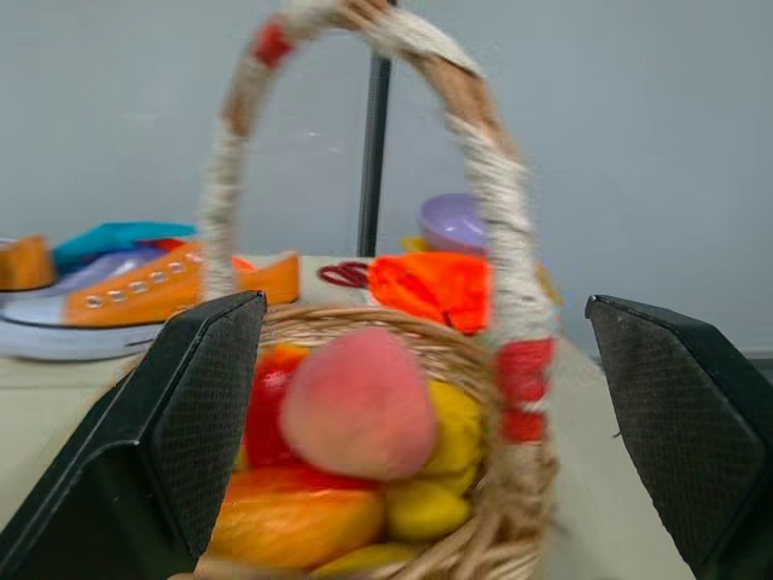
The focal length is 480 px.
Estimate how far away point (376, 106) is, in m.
0.81
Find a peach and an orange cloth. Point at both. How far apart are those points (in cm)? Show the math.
Peach: at (358, 413), depth ≈ 19.9 cm
Orange cloth: at (441, 286), depth ≈ 49.3 cm
Difference in the image plane ≈ 9.1 cm
Depth difference = 49.3 − 19.9 = 29.4 cm
Total distance = √(difference in the image plane² + depth difference²) = √(9.1² + 29.4²) = 30.8 cm
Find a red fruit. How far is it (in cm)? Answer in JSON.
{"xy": [280, 363], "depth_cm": 25.9}
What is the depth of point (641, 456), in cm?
8.1
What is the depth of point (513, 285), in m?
0.15
